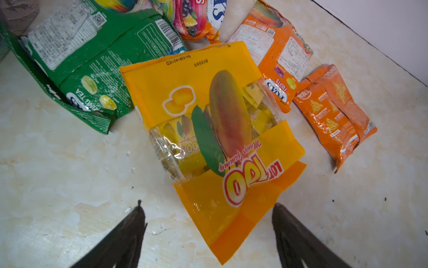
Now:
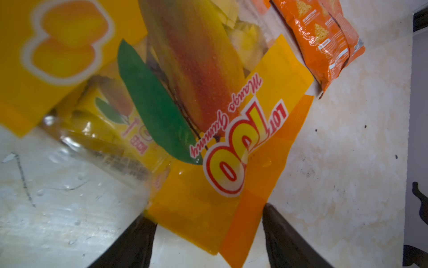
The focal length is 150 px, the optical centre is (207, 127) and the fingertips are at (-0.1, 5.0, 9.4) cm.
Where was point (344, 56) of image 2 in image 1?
[355, 140]
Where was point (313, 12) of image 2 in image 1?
[324, 110]
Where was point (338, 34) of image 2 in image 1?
[347, 124]
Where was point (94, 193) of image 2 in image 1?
[167, 239]
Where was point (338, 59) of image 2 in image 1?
[349, 143]
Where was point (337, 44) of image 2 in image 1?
[346, 132]
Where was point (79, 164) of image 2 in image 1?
[161, 217]
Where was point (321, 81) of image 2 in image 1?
[335, 159]
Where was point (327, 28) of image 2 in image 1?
[337, 121]
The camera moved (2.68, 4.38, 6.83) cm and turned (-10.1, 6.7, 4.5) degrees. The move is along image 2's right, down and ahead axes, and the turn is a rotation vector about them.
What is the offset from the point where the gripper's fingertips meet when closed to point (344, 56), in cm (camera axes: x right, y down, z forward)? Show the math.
Same point in image 1: (355, 140)
Lens distortion: small, but non-square pixels can throw off triangulation
Depth by eye ≈ 19.2 cm
Right of the camera ≈ 17.6 cm
Down from the camera ≈ -8.5 cm
From the fingertips = (right, down, depth) − fingertips = (17.6, -8.5, 19.2) − (-0.1, 5.0, 9.4) = (17.7, -13.5, 9.8) cm
Between the fingers? no
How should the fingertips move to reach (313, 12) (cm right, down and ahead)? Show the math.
Same point in image 1: (324, 110)
Lens distortion: small, but non-square pixels can throw off triangulation
Depth by eye ≈ 17.3 cm
Right of the camera ≈ 12.3 cm
Down from the camera ≈ -12.4 cm
From the fingertips = (right, down, depth) − fingertips = (12.3, -12.4, 17.3) − (-0.1, 5.0, 9.4) = (12.4, -17.4, 7.9) cm
Between the fingers? no
